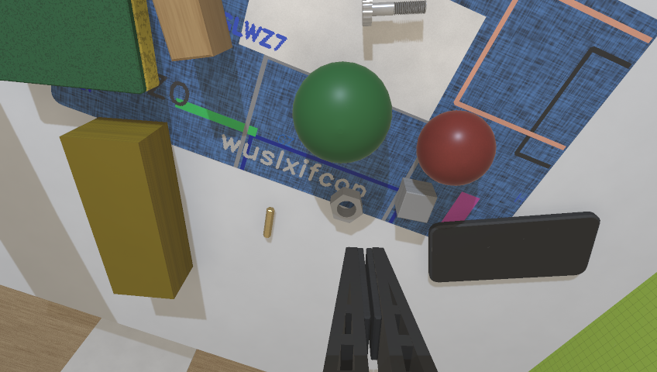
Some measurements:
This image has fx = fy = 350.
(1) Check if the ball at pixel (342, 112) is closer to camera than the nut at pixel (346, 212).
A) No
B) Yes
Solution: B
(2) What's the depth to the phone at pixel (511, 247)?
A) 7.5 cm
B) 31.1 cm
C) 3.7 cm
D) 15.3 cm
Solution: B
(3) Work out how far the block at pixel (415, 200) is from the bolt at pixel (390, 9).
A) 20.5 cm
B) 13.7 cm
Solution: B
